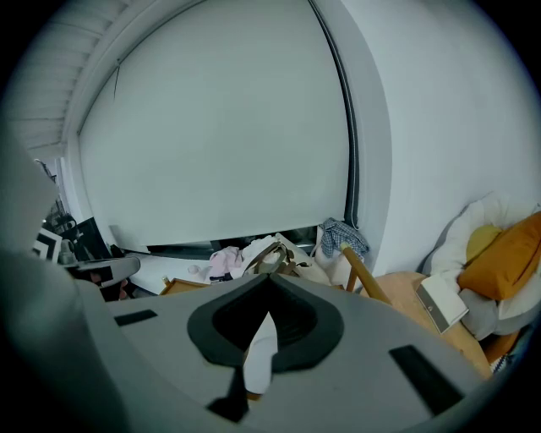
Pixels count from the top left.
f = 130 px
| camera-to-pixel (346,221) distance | 28.4 in |
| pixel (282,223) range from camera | 29.3 in |
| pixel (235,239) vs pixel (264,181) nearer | pixel (264,181) |
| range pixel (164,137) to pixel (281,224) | 34.3 in |
